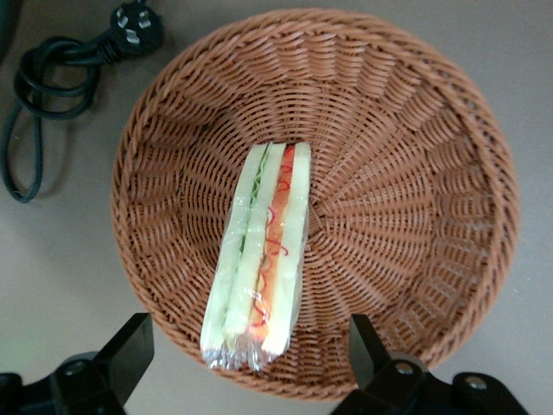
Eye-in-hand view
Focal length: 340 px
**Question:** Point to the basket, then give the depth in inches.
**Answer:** column 415, row 173, 10.3 inches

